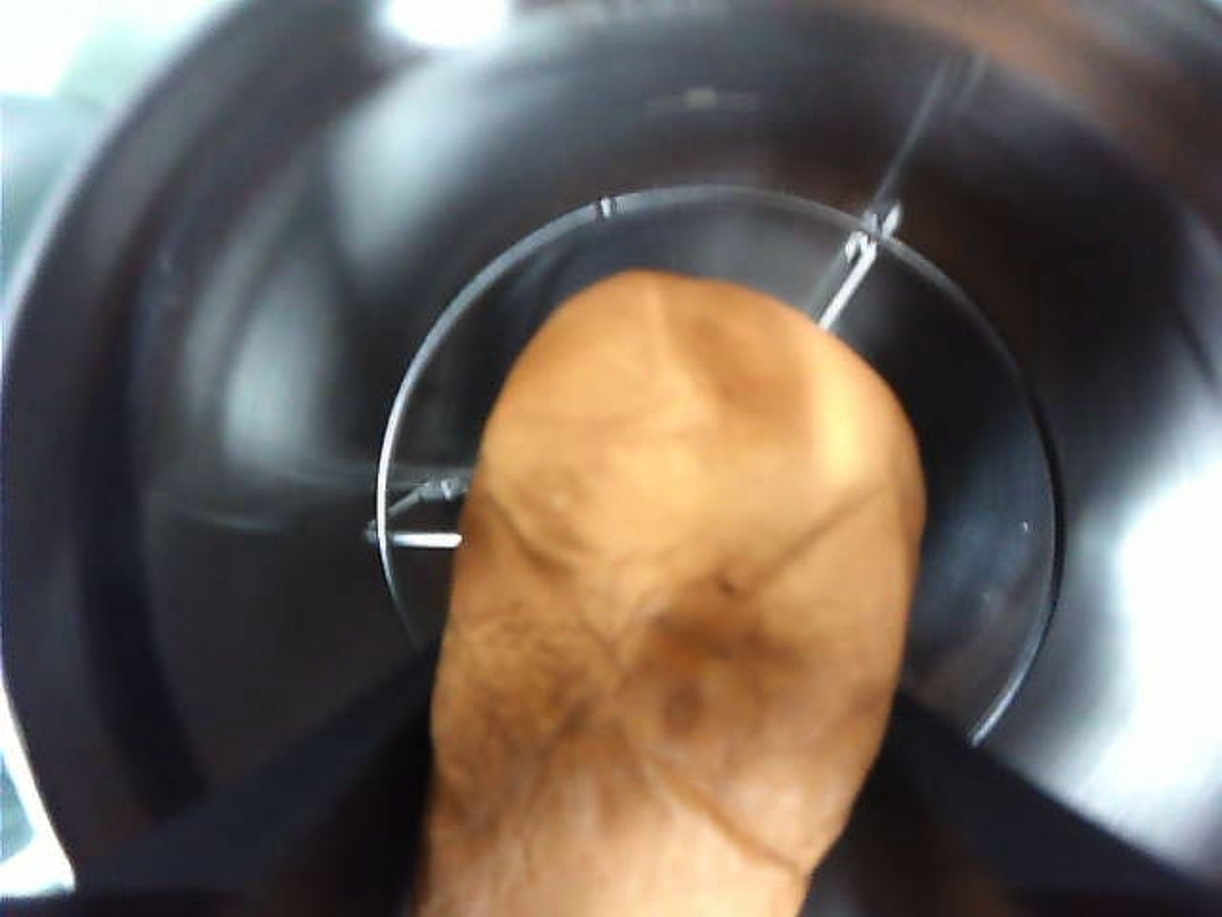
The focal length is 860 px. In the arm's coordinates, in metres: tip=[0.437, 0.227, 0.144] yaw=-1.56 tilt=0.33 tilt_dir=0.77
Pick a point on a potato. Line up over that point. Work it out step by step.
Potato: pixel (680, 610)
Spot straight below the gripper: (633, 662)
Offset right in the picture ~ 0.011 m
Offset up in the picture ~ 0.019 m
Picture right, in the arm's axes = (cos(yaw), sin(yaw)) = (cos(-1.56), sin(-1.56)) = (0.011, -1.000)
Picture up, in the arm's axes = (-sin(yaw), cos(yaw)) = (1.000, 0.011)
Move = offset right * picture right + offset up * picture up = 0.011 * (0.011, -1.000) + 0.019 * (1.000, 0.011) = (0.019, -0.011) m
New position = tip + move = (0.437, 0.227) + (0.019, -0.011) = (0.456, 0.216) m
Distance to move = sqrt(0.019**2 + (-0.011)**2) = 0.022 m
Lined up before moving (within 0.02 m)? 0.022 >= 0.02, so no
